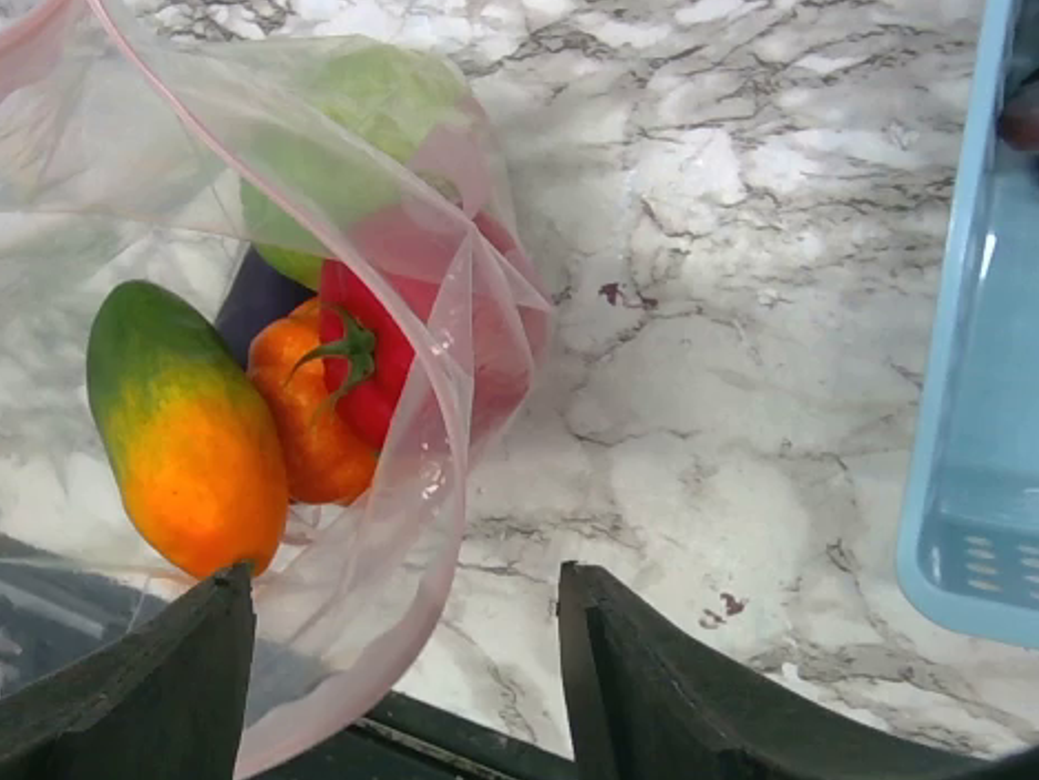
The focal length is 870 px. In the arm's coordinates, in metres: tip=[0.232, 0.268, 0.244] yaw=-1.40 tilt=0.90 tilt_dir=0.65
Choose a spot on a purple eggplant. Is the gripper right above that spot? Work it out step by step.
Purple eggplant: at (262, 298)
Spot straight below the gripper: (721, 470)
Error right in the image ≈ -0.181 m
Error up in the image ≈ 0.075 m
Image right, in the arm's axes = (cos(yaw), sin(yaw)) = (cos(-1.40), sin(-1.40)) = (0.170, -0.985)
Image up, in the arm's axes = (-sin(yaw), cos(yaw)) = (0.985, 0.170)
Move = error right × image right + error up × image up = -0.181 × (0.170, -0.985) + 0.075 × (0.985, 0.170) = (0.043, 0.191) m
Goal = tip + move = (0.232, 0.268) + (0.043, 0.191) = (0.275, 0.459) m
Length of the move = √(0.043² + 0.191²) = 0.196 m
Lined up (within 0.02 m)? 0.196 ≥ 0.02, so no
